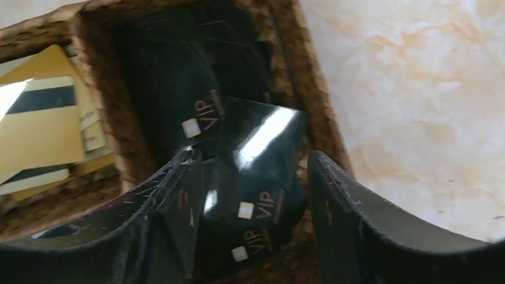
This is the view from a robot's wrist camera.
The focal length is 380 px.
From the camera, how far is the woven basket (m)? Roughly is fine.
0.20 m
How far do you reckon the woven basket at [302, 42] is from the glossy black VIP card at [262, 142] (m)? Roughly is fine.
0.08 m
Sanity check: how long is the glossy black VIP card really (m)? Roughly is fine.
0.08 m
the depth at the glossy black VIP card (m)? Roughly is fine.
0.24 m
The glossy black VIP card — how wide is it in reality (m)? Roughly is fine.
0.05 m
